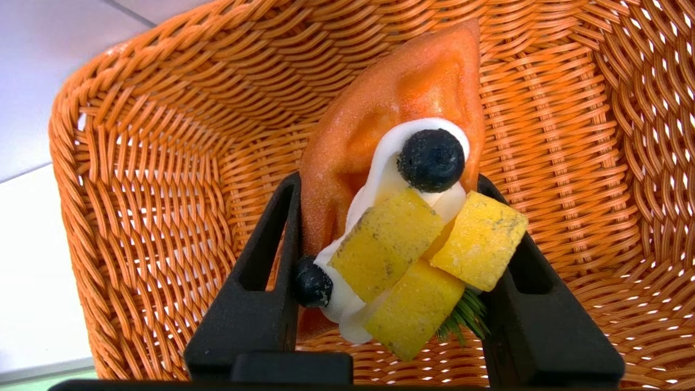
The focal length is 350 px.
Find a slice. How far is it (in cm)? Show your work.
Position in the image: (474, 256)
Edge pixels: (460, 279), (501, 203)
Apparent span = sqrt((501 - 460)^2 + (279 - 203)^2) = 86 px
Physical span: about 2.0 cm
Depth = focal length * physical span / apparent span = 350 * 2.0 / 86 = 8.1 cm
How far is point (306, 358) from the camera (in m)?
0.066
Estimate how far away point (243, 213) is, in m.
0.232
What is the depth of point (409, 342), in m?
0.084
